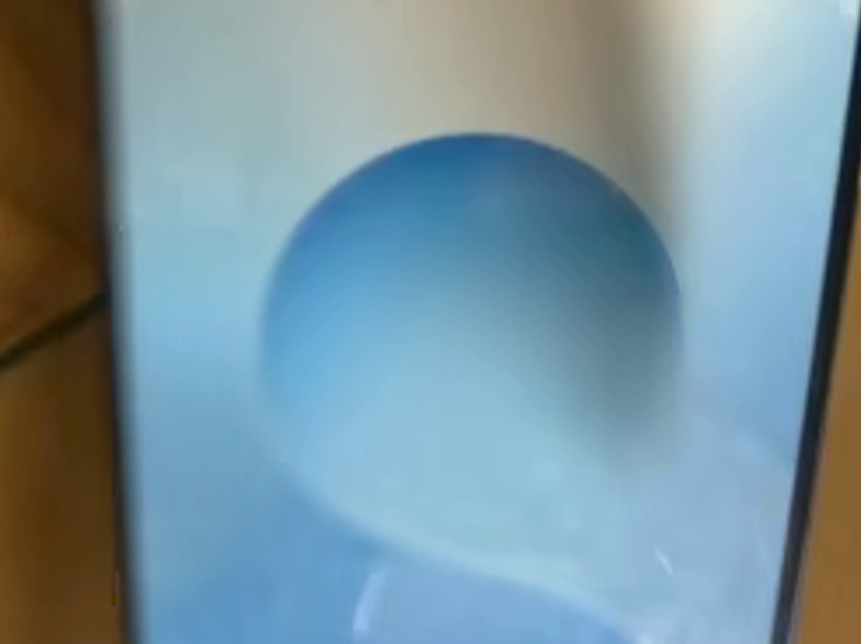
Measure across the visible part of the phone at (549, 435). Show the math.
Physical size ≈ 7.3 cm
Edge pixels: (120, 435), (817, 435)
Size in the image = 817 - 120 = 697 px
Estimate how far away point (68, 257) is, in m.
0.306
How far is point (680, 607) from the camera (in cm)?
12.6
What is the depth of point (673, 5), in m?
0.105
